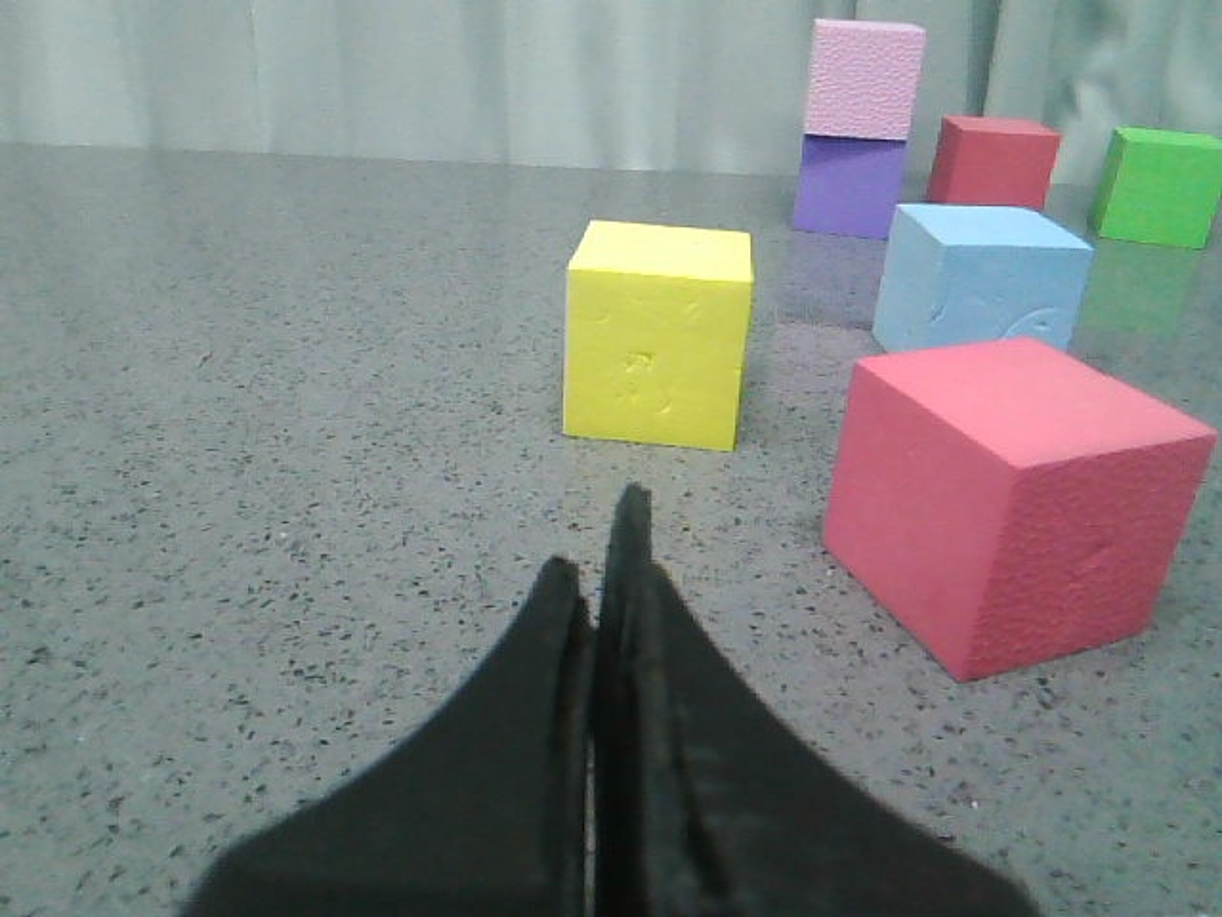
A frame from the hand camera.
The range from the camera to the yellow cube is twelve inches.
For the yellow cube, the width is two inches.
